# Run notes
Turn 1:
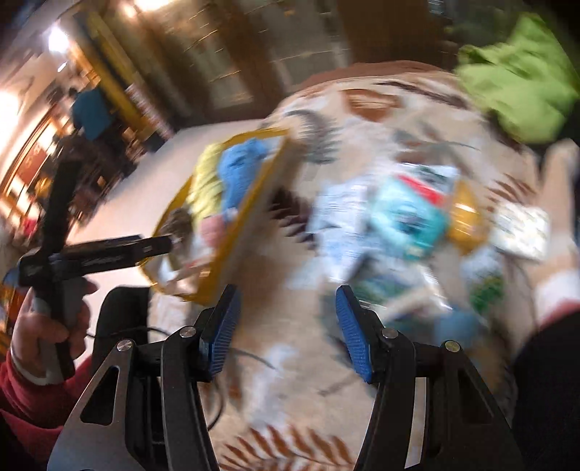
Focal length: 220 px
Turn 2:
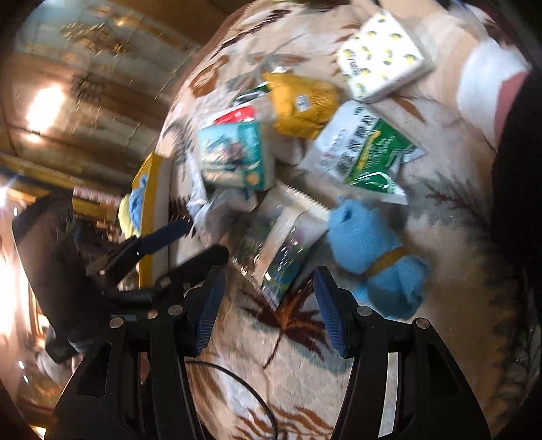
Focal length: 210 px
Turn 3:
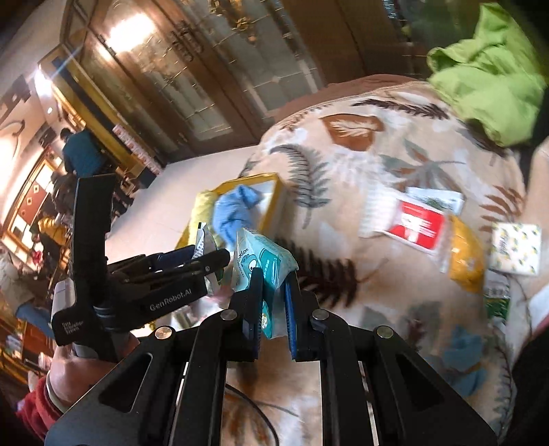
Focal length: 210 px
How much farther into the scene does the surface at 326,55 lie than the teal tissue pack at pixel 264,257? It's 583 millimetres deeper.
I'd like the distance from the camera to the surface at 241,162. 1421 millimetres or so.
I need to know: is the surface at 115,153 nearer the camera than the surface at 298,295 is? No.
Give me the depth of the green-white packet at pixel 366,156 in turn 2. Around 118 millimetres.
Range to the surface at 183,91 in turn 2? 412 millimetres, roughly.
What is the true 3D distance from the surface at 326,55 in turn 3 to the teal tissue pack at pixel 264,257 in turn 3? 1004 millimetres or so.
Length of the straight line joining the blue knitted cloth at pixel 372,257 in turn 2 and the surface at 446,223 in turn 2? Best guess: 57 millimetres.
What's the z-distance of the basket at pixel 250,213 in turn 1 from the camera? Maybe 277 millimetres.
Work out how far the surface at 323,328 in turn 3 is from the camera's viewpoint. Close to 71 millimetres.
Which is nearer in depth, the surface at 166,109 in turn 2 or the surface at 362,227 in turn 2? The surface at 362,227 in turn 2, I think.
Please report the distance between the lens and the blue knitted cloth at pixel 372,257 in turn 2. Around 96 millimetres.
